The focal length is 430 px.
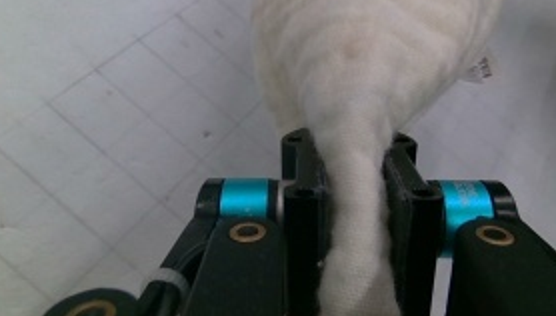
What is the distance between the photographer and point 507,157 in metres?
0.202

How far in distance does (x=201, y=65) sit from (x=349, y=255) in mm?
107

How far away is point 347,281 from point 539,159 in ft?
0.574

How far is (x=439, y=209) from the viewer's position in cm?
7.2

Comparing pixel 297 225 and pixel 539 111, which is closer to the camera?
pixel 297 225

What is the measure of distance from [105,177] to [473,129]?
163 mm

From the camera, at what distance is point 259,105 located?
16.6 centimetres

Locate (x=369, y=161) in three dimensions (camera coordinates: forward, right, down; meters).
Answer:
(0.088, 0.019, 0.001)

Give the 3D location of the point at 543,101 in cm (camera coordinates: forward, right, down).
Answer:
(22.6, 14.4, -3.1)

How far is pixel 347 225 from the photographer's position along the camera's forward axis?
8.5 centimetres

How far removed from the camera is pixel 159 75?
6.19 inches

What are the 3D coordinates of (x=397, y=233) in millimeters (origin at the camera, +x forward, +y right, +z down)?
(81, 22, 14)

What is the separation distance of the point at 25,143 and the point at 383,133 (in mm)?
107

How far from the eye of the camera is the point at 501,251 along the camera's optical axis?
64mm

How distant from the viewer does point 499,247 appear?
0.212ft

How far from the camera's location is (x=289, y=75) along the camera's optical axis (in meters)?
0.098

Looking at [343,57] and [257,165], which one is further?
[257,165]

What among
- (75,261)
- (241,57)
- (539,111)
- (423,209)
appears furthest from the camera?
(539,111)

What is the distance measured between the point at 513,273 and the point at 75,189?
0.119 metres

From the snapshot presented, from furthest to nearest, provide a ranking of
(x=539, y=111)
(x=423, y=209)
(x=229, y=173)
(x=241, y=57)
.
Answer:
(x=539, y=111), (x=241, y=57), (x=229, y=173), (x=423, y=209)

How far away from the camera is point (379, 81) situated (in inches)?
3.53

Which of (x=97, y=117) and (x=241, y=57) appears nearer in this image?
(x=97, y=117)
